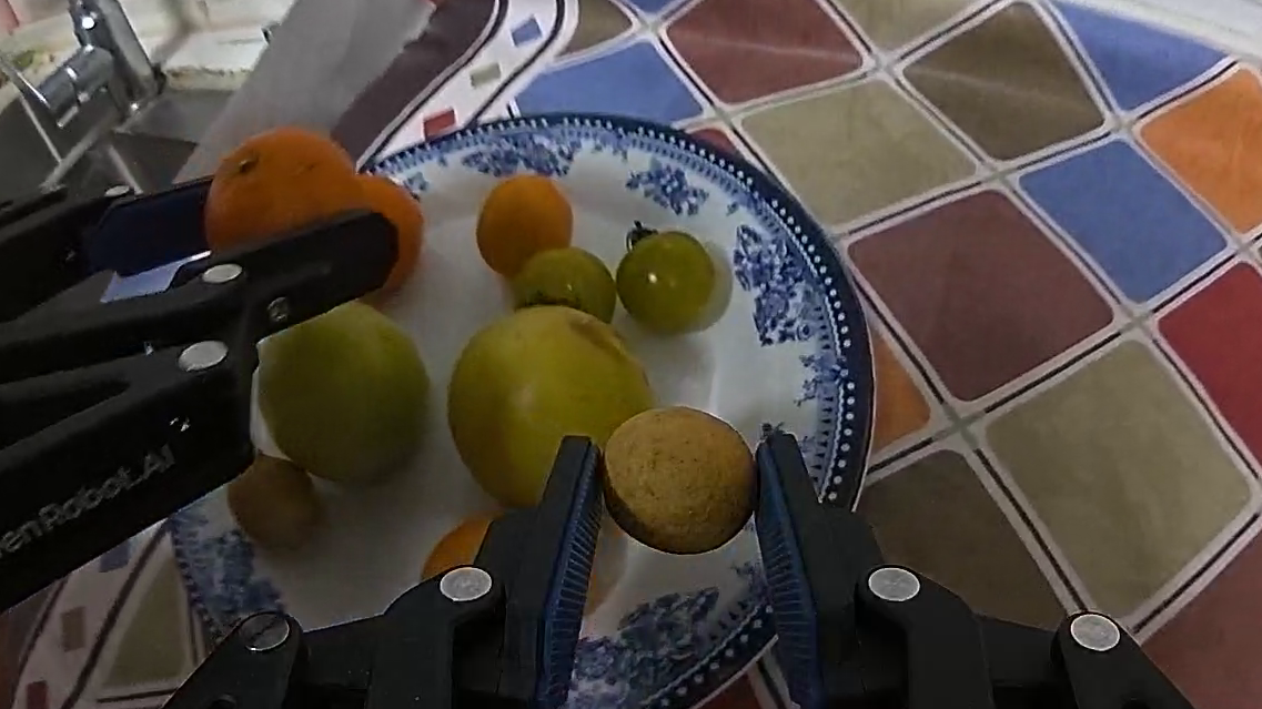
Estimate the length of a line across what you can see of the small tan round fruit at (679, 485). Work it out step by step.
Actual span ~ 2.6 cm
Edge pixels: (679, 406), (679, 556)
Span in the image = 556 - 406 = 150 px
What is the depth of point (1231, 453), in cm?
15.1
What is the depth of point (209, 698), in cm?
5.1
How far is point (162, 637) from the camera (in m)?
0.143
